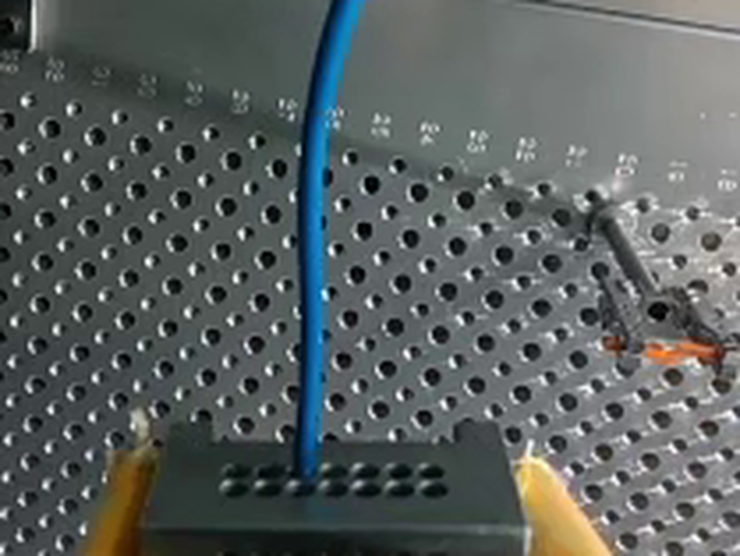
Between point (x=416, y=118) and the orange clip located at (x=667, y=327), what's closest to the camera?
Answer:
orange clip located at (x=667, y=327)
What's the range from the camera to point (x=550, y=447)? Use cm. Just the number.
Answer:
47.5
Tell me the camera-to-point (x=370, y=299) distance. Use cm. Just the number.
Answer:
46.5
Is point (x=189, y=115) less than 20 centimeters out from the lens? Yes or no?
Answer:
no
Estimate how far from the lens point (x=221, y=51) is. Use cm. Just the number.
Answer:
44.1
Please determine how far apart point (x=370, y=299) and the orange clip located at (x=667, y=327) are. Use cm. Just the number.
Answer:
18.1
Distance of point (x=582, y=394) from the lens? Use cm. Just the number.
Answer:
46.6
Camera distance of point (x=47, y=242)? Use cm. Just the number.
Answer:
47.0
